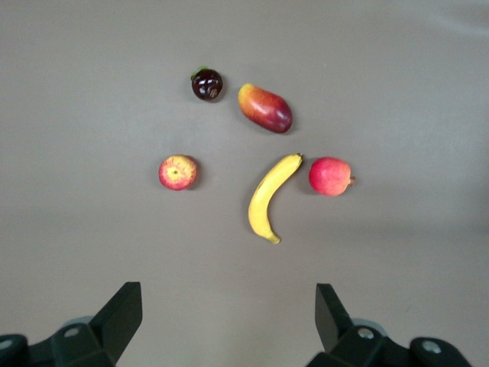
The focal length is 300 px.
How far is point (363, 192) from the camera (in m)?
0.609
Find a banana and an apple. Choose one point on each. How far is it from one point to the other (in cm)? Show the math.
Banana: at (289, 164), depth ≈ 58.0 cm
Apple: at (179, 170), depth ≈ 57.3 cm
Gap across the image ≈ 21.4 cm
Depth gap = 58.0 - 57.3 = 0.7 cm
Total distance = sqrt(gap across the image^2 + depth gap^2) = sqrt(21.4^2 + 0.7^2) = 21.4 cm
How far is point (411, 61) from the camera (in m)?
0.572
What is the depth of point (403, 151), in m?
0.592
